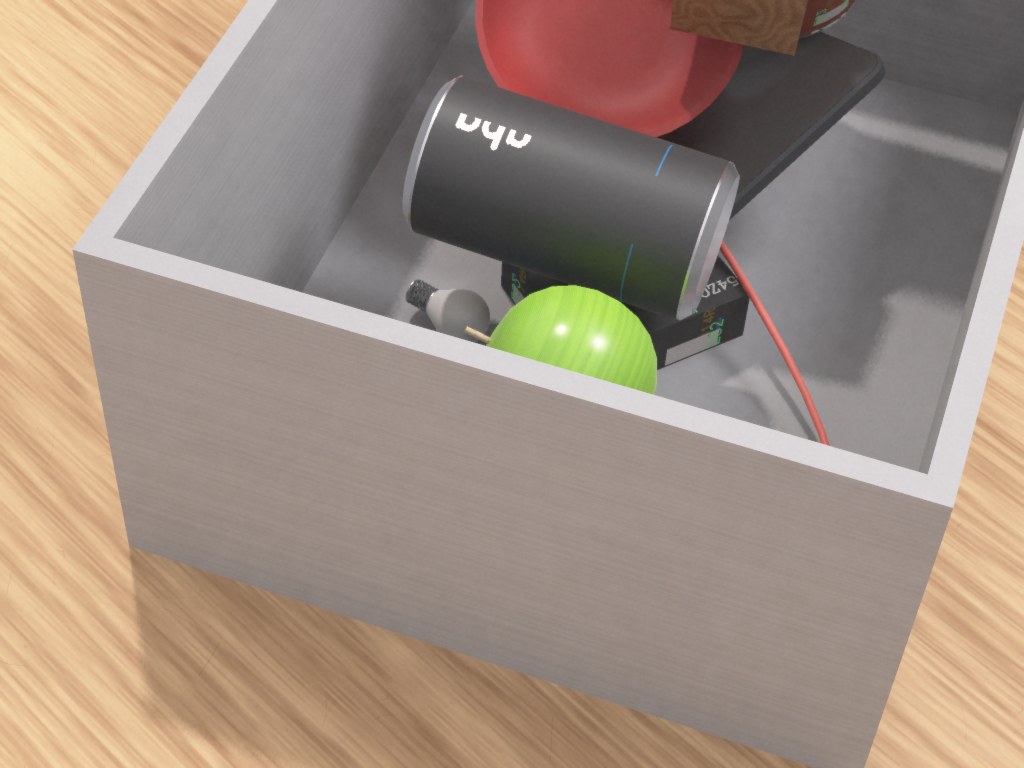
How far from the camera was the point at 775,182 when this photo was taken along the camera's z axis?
938 mm

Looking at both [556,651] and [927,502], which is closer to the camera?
[927,502]

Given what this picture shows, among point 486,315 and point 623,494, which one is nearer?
point 623,494

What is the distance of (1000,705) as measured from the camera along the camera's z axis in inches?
29.89

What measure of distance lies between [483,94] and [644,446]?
0.203m

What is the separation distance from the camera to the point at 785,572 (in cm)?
65.8

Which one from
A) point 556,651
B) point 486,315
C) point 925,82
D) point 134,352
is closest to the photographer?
point 134,352

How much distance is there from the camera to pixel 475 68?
3.228 ft

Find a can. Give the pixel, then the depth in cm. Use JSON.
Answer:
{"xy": [569, 196], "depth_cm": 76.0}

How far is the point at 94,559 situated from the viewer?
788mm

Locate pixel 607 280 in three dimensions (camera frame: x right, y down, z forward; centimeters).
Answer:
(3.7, -4.0, 77.2)

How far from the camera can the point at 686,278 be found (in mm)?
758

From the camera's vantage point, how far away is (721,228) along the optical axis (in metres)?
0.784

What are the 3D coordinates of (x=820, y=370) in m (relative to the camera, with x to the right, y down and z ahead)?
(0.134, -0.006, 0.863)

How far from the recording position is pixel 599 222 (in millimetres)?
759

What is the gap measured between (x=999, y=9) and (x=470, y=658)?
0.414 meters

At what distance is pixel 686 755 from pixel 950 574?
140mm

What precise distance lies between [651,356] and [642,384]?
1.4cm
